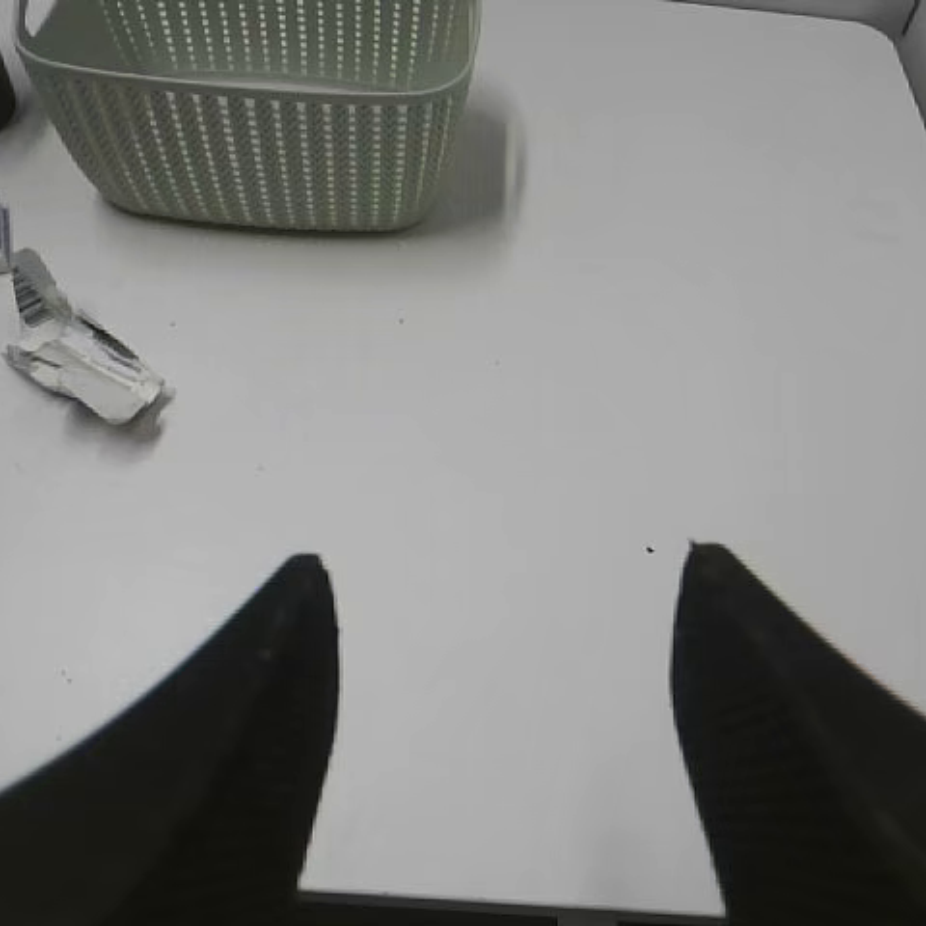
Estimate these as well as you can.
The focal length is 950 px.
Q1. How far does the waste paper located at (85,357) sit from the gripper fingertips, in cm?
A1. 34.4 cm

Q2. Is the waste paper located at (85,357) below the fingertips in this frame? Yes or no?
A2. no

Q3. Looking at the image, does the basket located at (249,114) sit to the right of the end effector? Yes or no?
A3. no

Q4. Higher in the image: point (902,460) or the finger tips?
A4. point (902,460)

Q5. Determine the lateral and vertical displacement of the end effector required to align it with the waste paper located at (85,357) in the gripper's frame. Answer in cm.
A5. left by 17.6 cm; down by 6.8 cm

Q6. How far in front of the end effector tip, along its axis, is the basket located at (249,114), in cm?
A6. 33.6 cm

